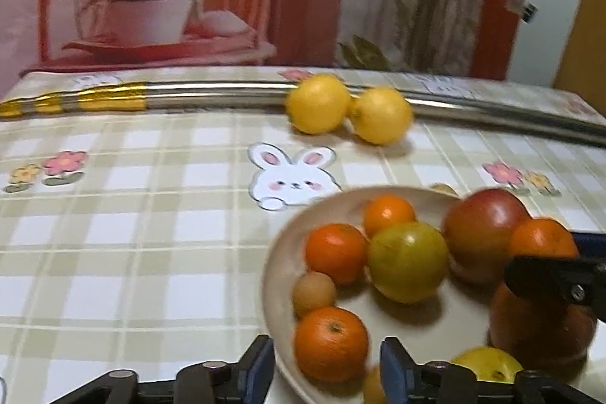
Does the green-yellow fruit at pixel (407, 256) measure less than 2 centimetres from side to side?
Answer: no
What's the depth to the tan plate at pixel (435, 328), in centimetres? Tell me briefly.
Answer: 24.2 centimetres, roughly.
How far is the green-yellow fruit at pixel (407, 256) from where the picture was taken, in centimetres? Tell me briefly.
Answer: Depth: 22.4 centimetres.
